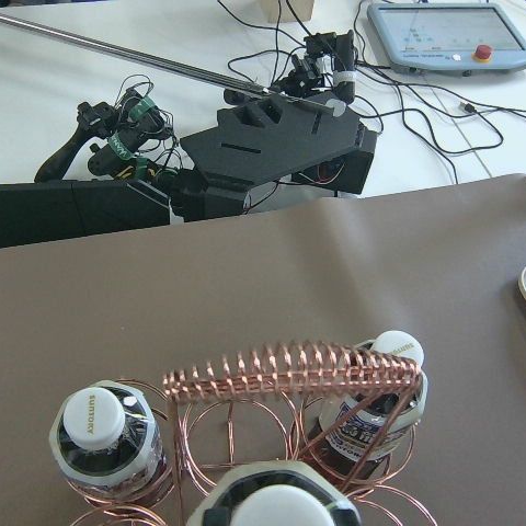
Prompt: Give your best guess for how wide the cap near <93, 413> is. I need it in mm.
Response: Around 38 mm across.

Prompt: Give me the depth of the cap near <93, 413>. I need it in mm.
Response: About 323 mm.

